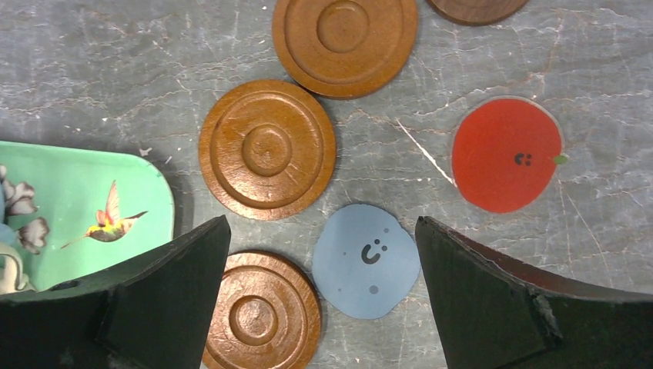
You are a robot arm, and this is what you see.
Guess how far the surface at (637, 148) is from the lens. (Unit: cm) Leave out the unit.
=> 23.9
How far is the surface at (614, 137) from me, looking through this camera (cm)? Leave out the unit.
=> 24.1
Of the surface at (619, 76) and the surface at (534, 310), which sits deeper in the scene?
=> surface at (619, 76)
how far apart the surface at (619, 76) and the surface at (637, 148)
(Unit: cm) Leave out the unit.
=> 5.4
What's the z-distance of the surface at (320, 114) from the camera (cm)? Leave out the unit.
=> 25.2
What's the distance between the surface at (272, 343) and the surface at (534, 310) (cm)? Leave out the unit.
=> 23.7
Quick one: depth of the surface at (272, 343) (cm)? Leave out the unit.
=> 26.3
